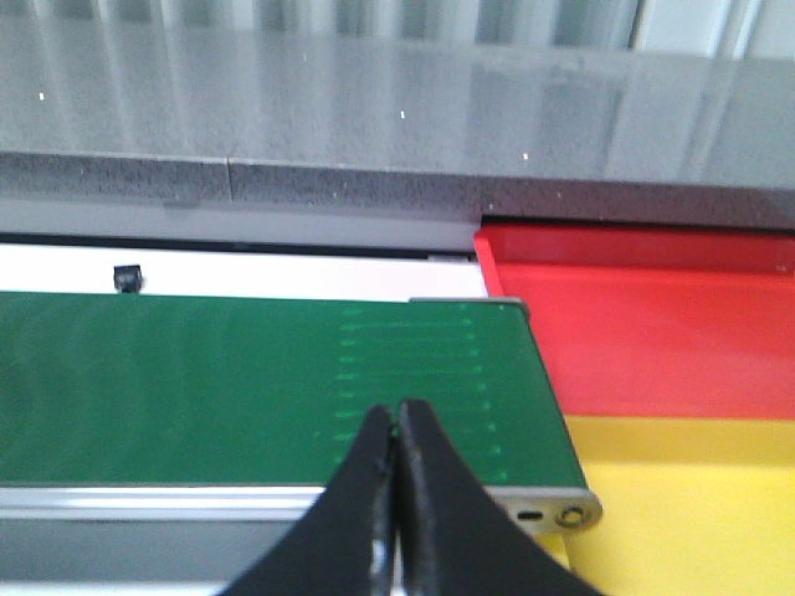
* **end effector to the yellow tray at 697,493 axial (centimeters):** 19.7
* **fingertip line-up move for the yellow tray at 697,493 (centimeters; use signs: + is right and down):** [17.2, 16.9]
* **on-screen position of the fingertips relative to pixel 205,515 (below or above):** above
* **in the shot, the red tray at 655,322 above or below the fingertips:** above
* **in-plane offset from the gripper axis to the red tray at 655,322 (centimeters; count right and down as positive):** [20.9, 13.7]
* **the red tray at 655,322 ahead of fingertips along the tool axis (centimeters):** 36.7
